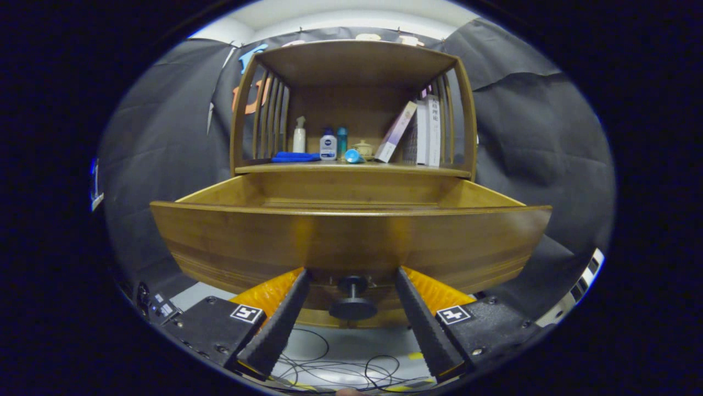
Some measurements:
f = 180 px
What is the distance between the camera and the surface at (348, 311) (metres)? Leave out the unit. 0.107
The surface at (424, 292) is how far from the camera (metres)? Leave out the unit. 0.098
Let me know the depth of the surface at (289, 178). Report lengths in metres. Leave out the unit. 0.417
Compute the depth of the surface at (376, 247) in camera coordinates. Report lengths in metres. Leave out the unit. 0.135
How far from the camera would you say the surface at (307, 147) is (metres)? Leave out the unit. 0.640
